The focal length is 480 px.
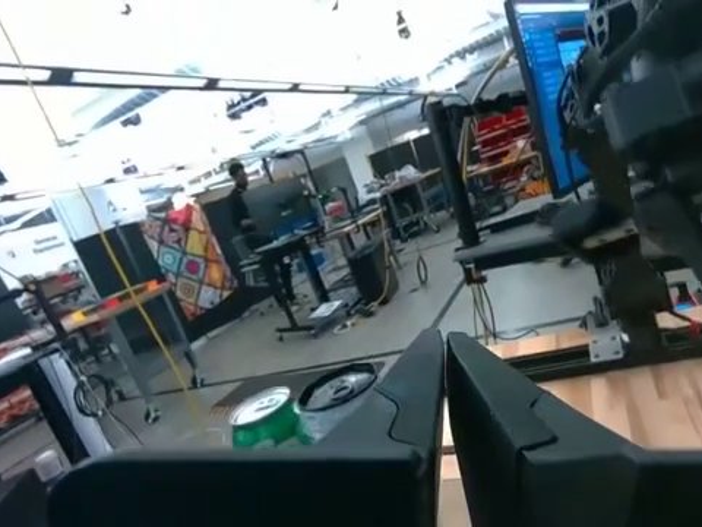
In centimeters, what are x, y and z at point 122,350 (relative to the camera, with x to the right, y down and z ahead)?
(-195.5, 75.2, 428.4)

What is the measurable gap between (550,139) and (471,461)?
1.02 m

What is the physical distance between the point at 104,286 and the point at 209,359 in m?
1.23

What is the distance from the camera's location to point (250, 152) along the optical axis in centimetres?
540.8

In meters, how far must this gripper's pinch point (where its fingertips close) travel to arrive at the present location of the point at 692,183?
0.23

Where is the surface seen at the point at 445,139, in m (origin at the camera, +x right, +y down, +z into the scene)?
(0.247, -0.321, 1.214)

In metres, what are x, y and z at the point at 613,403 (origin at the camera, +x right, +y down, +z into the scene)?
(0.372, 0.198, 0.632)

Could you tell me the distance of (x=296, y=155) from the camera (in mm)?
5468

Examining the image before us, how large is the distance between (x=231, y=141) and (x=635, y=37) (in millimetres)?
5424

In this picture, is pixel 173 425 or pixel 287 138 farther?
pixel 287 138

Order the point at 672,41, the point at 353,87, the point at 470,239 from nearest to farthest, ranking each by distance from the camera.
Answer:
1. the point at 672,41
2. the point at 470,239
3. the point at 353,87

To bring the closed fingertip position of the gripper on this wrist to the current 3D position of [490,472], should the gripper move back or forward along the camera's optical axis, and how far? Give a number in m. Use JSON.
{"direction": "back", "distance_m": 0.039}

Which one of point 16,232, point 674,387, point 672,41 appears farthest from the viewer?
point 16,232

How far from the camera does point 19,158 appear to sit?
15.385ft

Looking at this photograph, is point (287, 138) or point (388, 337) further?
point (287, 138)

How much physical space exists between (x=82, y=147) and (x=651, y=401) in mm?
5389

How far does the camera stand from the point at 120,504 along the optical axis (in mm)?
37

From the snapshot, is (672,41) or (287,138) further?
(287,138)

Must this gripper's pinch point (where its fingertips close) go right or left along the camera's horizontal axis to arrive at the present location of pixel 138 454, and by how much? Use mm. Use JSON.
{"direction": "left", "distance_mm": 37}

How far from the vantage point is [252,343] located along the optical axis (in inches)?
193.69

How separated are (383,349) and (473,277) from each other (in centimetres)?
229.2

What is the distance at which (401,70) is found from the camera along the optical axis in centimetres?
537.7

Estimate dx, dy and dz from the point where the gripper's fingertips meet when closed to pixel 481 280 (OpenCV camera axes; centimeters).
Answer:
(34.7, 2.7, 118.9)

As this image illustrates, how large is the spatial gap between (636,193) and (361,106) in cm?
547.5

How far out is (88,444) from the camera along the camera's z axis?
3.19m

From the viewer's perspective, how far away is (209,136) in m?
5.30

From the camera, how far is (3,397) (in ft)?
9.47
